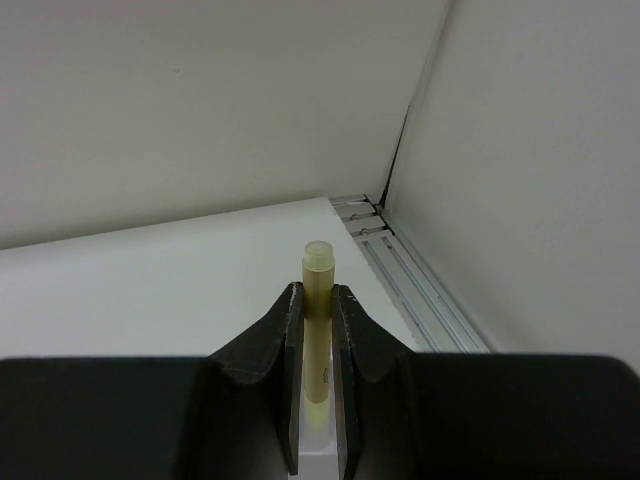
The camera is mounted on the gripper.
(1) Does the spot at (542, 162) fall at a range of less than 10 in from the camera? Return a boolean.
Solution: False
(2) Does the spot at (271, 185) fall at a range of less than 10 in from the camera? Return a boolean.
Solution: False
(3) Does the spot at (262, 40) fall at a range of less than 10 in from the camera? Return a boolean.
Solution: False
(4) Does the spot at (544, 327) fall at a range of less than 8 in from the camera? Return a boolean.
Solution: False
(5) Does the spot at (541, 66) fall at a range of less than 10 in from the camera? Return a boolean.
Solution: False
(6) Does the spot at (273, 45) fall at a range of less than 30 in from the camera? Return a boolean.
Solution: True
